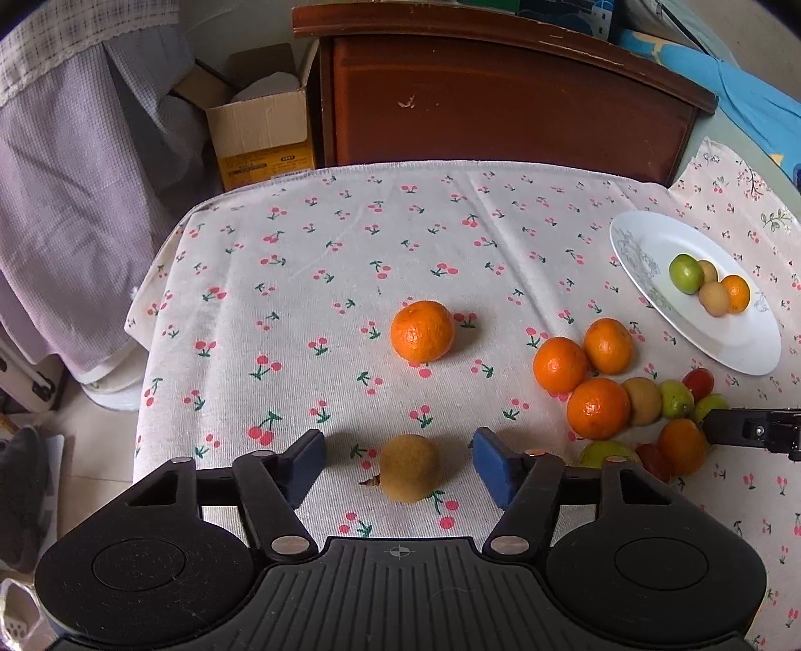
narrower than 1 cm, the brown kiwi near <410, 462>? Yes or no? No
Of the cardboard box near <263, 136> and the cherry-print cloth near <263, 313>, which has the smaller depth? The cherry-print cloth is in front.
